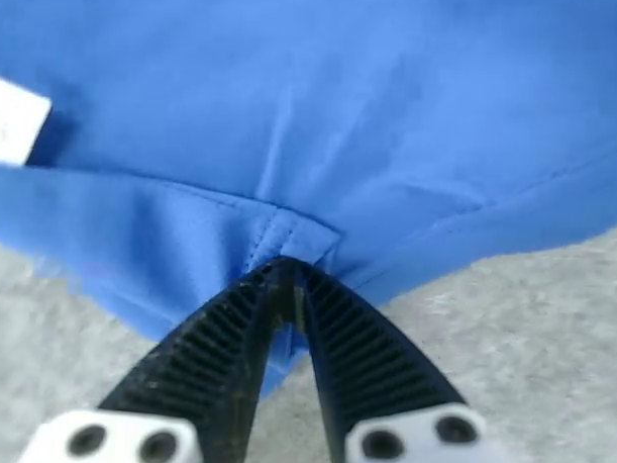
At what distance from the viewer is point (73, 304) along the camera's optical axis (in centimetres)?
14.6

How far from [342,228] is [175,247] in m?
0.050

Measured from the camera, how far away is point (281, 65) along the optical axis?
4.74 inches

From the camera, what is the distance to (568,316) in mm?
154

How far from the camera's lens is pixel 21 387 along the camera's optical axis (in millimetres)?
162

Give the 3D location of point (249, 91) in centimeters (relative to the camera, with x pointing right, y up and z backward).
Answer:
(-1.6, 3.8, -12.3)

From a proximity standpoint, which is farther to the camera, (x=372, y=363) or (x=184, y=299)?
(x=184, y=299)

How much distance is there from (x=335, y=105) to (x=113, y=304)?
90 mm

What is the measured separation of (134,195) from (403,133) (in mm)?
77

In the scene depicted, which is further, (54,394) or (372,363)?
(54,394)

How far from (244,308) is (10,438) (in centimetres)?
13.1

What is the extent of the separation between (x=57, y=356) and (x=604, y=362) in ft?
0.621

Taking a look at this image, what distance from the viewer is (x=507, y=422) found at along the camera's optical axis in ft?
0.574

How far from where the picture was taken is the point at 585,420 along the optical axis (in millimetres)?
176

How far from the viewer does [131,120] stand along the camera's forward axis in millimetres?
125

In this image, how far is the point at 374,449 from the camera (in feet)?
0.250

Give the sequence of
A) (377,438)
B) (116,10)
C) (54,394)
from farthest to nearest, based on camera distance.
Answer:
(54,394)
(116,10)
(377,438)

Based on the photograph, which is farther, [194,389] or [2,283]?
[2,283]

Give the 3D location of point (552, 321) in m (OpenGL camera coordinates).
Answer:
(0.081, -0.030, -0.154)

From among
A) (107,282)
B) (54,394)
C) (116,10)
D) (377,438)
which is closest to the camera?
(377,438)

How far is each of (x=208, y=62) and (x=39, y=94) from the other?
4.4 cm

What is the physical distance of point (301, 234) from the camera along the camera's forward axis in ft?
0.438

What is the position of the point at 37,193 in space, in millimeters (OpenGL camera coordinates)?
(-73, 10, -124)
